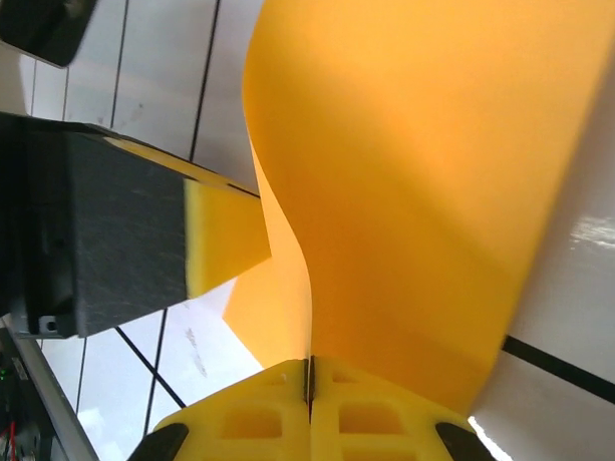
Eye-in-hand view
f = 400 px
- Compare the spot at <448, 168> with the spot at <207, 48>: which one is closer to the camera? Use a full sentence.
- In the depth comparison of the spot at <448, 168> and the spot at <207, 48>, the closer one is the spot at <448, 168>.
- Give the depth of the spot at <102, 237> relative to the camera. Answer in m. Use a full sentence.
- The spot at <102, 237> has a depth from the camera of 0.109 m.
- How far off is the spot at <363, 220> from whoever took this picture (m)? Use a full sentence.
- The distance from the camera to the spot at <363, 220> comes out to 0.119 m.
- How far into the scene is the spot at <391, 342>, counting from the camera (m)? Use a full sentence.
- From where the picture was taken, the spot at <391, 342> is about 0.112 m away.
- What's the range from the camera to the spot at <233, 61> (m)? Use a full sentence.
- The z-distance from the camera to the spot at <233, 61> is 0.165 m.
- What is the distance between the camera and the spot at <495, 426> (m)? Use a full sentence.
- The spot at <495, 426> sits 0.095 m from the camera.
